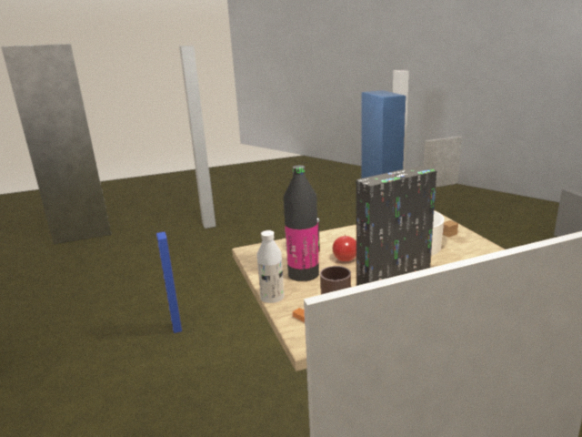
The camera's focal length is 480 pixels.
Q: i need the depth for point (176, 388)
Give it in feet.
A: 7.5
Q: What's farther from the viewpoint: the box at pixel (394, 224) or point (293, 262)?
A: point (293, 262)
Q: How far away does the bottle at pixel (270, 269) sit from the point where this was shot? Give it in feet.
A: 3.8
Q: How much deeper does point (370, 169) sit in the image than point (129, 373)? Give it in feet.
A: 1.7
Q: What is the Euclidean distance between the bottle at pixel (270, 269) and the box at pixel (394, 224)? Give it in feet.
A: 1.1
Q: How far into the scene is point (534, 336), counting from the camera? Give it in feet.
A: 3.4
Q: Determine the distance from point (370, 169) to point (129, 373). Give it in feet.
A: 5.7
